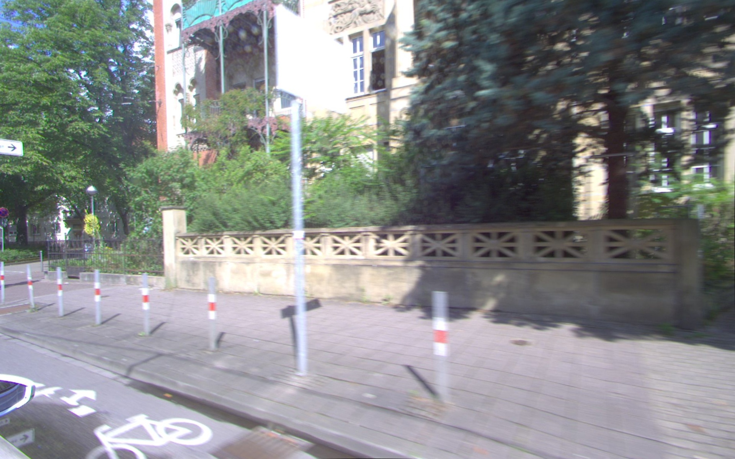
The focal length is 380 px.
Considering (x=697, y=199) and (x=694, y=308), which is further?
(x=697, y=199)

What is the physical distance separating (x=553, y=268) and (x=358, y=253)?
132 inches

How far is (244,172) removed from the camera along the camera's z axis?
13.1 metres

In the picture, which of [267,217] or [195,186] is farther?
[195,186]

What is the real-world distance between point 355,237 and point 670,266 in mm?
4800

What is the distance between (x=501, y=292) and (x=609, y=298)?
1449 millimetres

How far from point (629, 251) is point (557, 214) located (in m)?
1.07

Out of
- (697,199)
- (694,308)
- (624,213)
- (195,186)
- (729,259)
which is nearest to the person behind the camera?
(694,308)

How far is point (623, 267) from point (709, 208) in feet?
16.9

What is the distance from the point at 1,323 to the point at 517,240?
29.5 feet

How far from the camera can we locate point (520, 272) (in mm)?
5821

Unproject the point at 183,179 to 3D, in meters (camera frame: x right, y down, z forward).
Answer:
(-5.31, -1.58, 10.83)

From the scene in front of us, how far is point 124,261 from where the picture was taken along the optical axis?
40.4 ft

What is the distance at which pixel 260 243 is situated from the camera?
8363 millimetres

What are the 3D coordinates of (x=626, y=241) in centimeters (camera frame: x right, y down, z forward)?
(359, 7, 521)

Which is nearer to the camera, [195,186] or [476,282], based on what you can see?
[476,282]

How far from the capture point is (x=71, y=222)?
54.4 metres

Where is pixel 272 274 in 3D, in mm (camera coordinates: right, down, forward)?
(-2065, 801, 8140)

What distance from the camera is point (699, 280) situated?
15.8 ft

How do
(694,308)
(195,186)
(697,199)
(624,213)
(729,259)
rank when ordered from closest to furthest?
(694,308)
(624,213)
(729,259)
(697,199)
(195,186)

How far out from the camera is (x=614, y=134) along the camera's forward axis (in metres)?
5.92

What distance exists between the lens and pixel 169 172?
10270 millimetres

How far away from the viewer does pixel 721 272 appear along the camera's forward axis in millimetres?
6694
